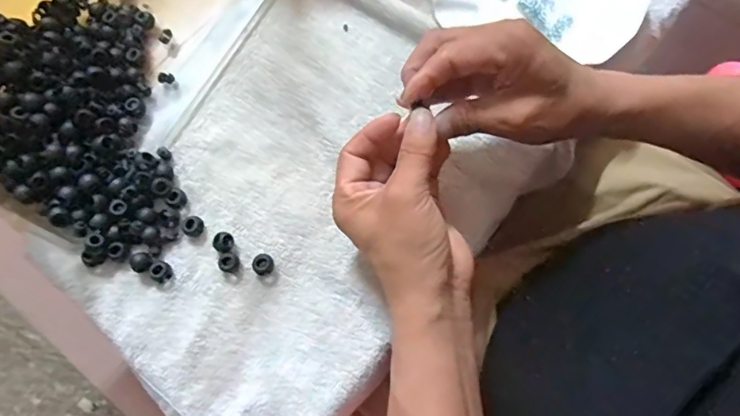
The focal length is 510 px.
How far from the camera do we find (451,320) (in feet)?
1.032

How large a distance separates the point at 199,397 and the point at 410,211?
20.0 cm

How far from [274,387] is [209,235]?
4.89 inches

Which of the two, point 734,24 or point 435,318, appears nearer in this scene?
point 435,318

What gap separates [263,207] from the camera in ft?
1.318

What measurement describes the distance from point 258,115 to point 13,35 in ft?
0.639

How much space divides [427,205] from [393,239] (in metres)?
0.030

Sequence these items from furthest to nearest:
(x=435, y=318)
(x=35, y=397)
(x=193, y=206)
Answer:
1. (x=35, y=397)
2. (x=193, y=206)
3. (x=435, y=318)

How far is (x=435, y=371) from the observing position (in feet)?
0.992

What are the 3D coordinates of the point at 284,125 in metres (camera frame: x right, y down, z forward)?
(-0.071, -0.069, 0.424)

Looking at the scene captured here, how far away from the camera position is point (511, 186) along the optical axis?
1.289ft

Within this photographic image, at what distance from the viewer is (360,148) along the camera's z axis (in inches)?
13.79

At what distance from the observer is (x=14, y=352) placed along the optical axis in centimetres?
86.2

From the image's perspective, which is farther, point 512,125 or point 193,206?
point 193,206

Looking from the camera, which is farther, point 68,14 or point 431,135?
point 68,14

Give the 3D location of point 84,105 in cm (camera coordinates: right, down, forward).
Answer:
(-22.3, -8.0, 40.3)

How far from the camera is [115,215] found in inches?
15.08

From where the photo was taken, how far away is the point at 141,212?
388 mm

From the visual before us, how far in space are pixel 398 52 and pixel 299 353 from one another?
261 millimetres

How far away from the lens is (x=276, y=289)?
381 mm

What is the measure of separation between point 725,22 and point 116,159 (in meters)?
1.260

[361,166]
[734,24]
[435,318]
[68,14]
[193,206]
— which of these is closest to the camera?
[435,318]

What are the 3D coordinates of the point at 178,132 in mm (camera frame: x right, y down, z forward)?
(-157, -62, 423)
